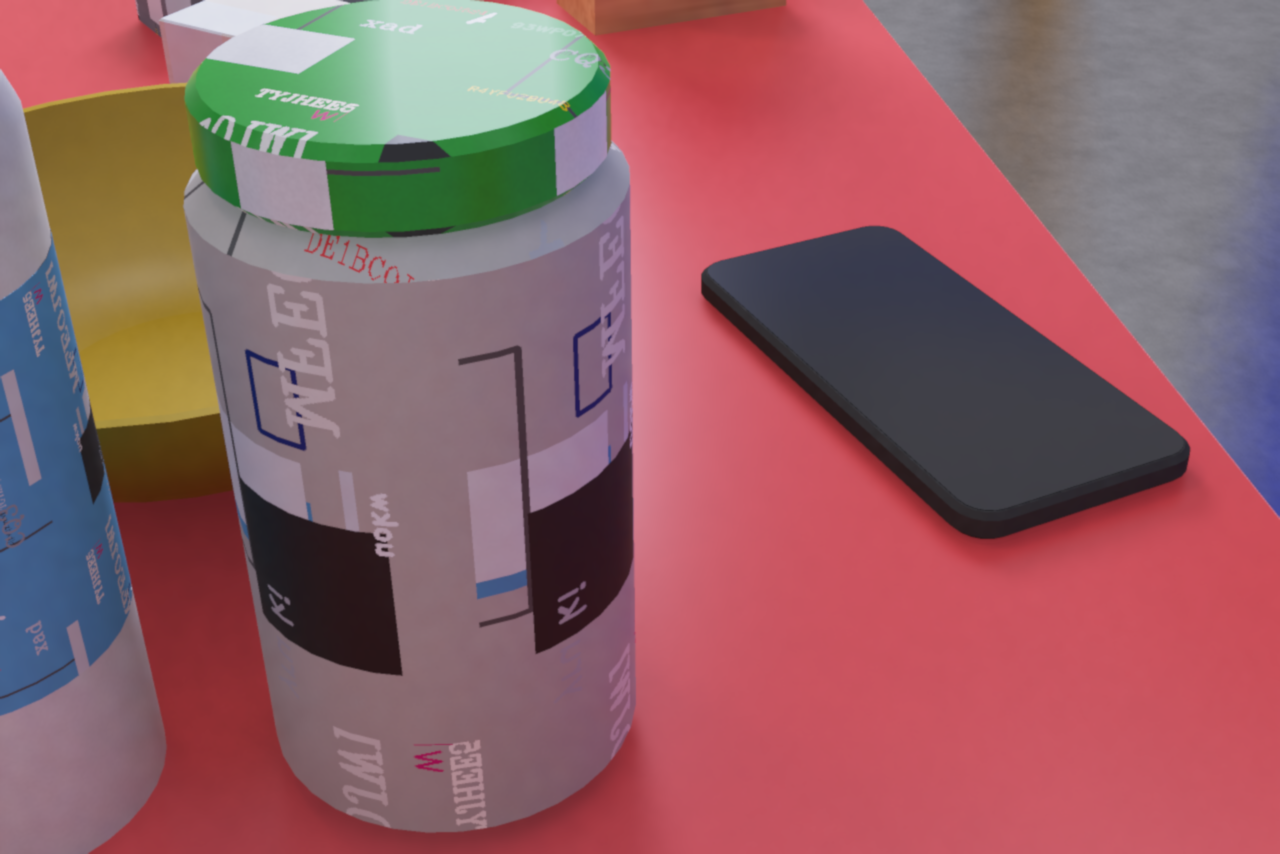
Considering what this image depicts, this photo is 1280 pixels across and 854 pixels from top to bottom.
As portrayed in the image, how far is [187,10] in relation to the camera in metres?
0.623

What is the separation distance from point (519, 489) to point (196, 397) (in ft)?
0.648

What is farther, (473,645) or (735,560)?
(735,560)

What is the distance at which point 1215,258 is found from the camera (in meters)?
2.276

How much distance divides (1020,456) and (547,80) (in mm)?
195

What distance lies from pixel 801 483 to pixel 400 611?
157mm

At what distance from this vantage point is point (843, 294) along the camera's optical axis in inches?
18.70

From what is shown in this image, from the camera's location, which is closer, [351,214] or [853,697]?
[351,214]

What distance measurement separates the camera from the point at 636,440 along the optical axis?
0.427 metres

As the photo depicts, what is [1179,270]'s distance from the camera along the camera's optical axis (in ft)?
7.372

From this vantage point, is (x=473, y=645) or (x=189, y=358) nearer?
(x=473, y=645)

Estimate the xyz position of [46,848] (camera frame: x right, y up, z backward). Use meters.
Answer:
(-0.110, -0.078, -0.303)

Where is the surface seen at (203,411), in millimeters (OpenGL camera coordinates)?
(-92, 3, -342)

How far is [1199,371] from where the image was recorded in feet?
6.642

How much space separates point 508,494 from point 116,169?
278 millimetres

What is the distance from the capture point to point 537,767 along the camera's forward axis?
0.996 feet

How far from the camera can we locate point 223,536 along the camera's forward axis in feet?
1.290

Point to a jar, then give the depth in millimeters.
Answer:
[425,397], 253 millimeters
